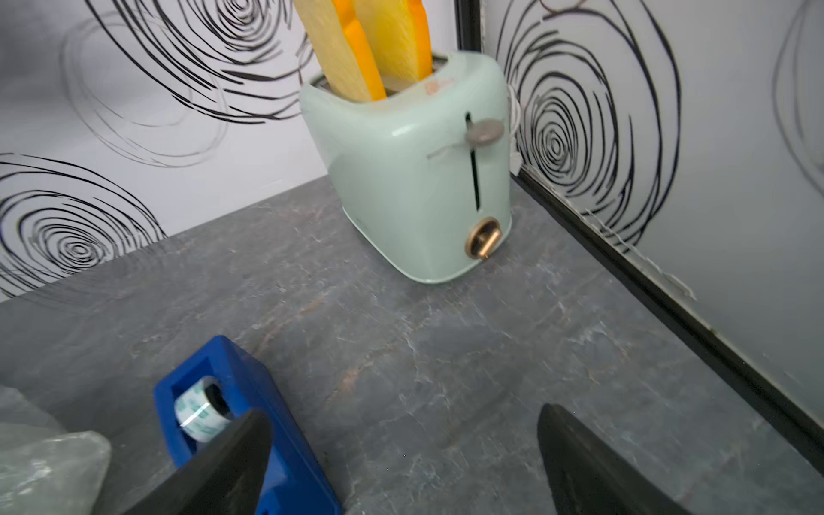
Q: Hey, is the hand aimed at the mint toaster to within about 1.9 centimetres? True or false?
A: false
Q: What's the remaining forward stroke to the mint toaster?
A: approximately 14.2 centimetres
